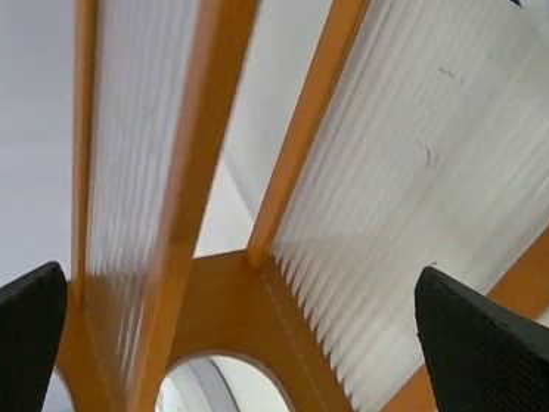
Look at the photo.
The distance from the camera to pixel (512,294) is 254 mm.
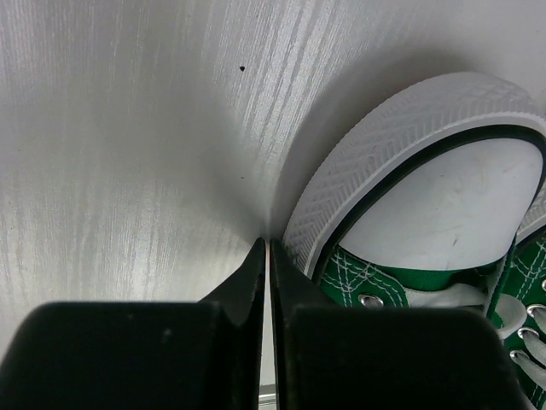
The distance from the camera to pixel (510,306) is 152 mm.
